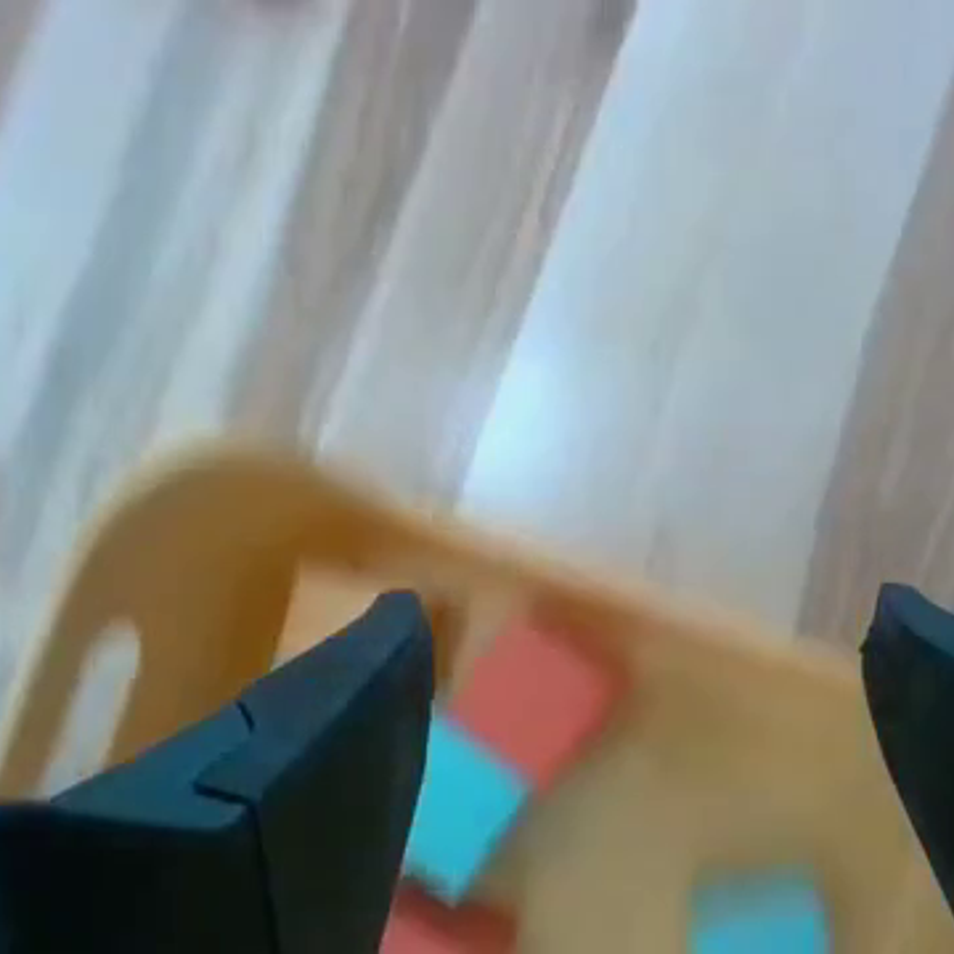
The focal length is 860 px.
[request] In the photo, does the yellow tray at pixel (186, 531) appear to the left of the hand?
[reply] yep
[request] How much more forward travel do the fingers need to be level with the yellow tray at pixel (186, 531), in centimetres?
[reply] 6.9 centimetres or so.
